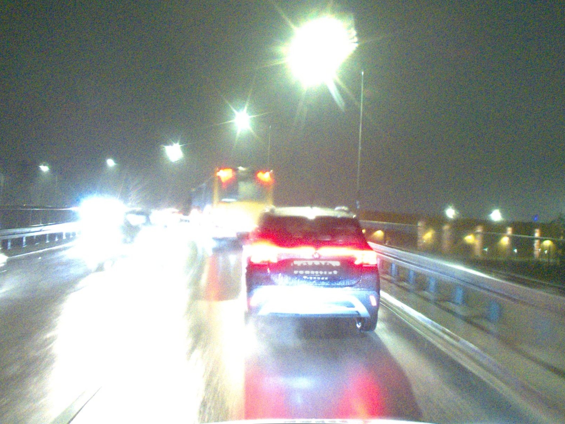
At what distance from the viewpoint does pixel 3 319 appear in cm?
786

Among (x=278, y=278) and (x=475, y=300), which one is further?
(x=475, y=300)

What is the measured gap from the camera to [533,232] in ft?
40.0

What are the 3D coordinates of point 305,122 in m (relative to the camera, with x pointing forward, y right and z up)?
(6.42, 0.26, 0.96)

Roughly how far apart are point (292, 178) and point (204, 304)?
3379 millimetres

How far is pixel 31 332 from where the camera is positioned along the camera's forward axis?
22.8ft

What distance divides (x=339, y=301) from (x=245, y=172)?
55.0ft

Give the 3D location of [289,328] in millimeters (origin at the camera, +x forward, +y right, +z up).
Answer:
(5832, 73, -1137)

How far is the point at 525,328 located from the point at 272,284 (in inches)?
130

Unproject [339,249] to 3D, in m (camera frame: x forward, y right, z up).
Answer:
(6.36, 0.64, -0.40)

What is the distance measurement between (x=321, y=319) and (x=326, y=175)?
155cm

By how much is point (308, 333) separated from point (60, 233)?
21.4 meters

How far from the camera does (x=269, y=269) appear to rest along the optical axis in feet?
20.8

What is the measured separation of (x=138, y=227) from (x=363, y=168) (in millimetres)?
9990

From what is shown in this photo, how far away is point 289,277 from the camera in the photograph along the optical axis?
6238 millimetres

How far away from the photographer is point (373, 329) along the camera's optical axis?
22.3 ft

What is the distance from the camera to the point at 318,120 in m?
6.46

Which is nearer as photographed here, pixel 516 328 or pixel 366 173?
pixel 366 173

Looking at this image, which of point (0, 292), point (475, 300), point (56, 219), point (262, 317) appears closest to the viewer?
point (262, 317)

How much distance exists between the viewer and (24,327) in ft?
24.2

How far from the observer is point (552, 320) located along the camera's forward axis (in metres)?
6.11

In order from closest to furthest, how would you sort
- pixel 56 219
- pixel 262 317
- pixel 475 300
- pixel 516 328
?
pixel 262 317, pixel 516 328, pixel 475 300, pixel 56 219

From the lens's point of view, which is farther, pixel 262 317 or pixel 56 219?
pixel 56 219
